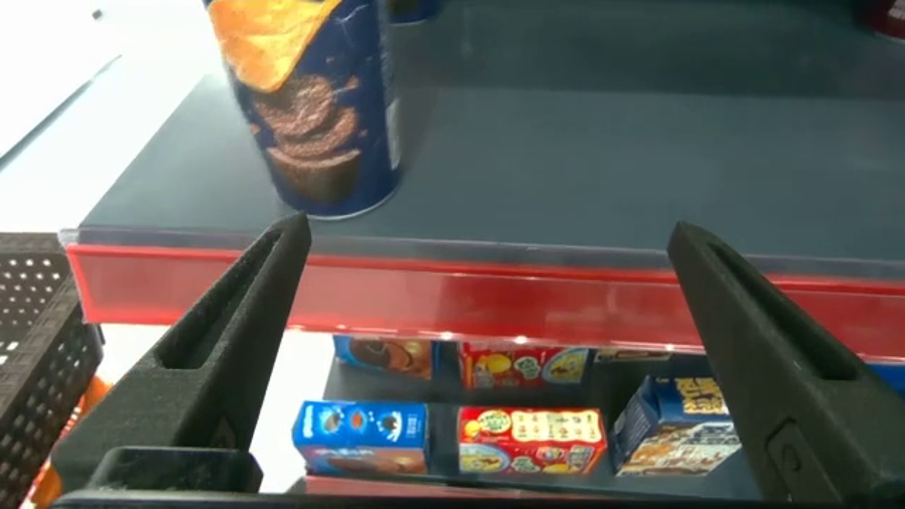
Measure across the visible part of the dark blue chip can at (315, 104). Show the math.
True size: about 5.7 cm
Edges: (243, 111), (386, 99)
Size in pixels = sqrt((386 - 243)^2 + (111 - 99)^2) = 144 px
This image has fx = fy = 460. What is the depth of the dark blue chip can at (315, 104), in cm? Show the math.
Distance = focal length * true size / size in pixels = 460 * 5.7 / 144 = 18.2 cm
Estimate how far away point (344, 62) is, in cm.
16.5
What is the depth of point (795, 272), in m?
0.200
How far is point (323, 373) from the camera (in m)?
0.589
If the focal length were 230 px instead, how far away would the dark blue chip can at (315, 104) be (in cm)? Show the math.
Distance = focal length * true size / size in pixels = 230 * 5.7 / 144 = 9.1 cm
